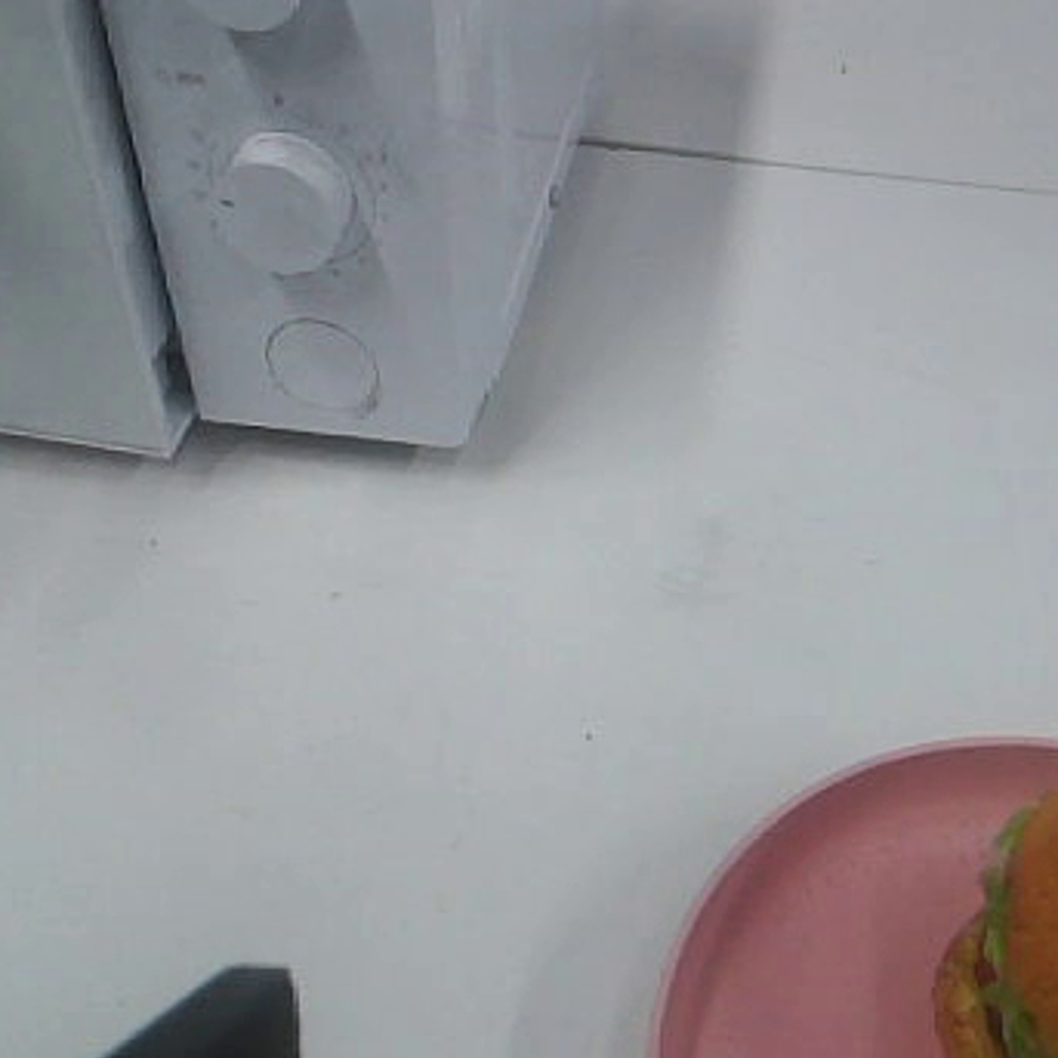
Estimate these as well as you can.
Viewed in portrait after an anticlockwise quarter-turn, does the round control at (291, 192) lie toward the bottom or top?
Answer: bottom
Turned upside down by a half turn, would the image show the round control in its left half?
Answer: no
